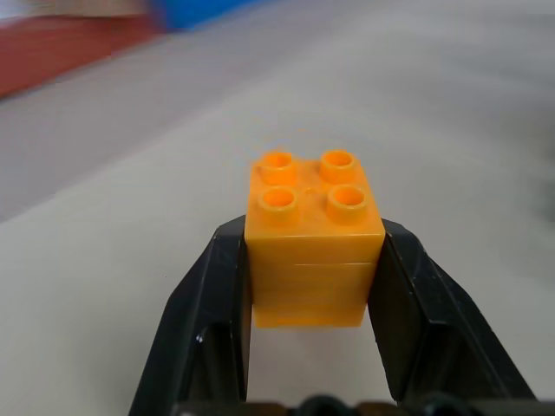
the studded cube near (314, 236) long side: 45 mm
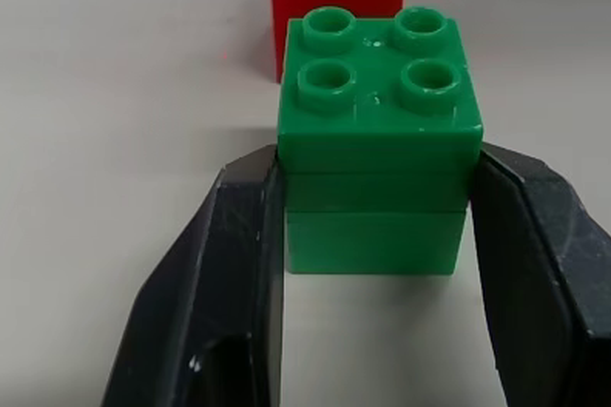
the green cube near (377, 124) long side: 49 mm
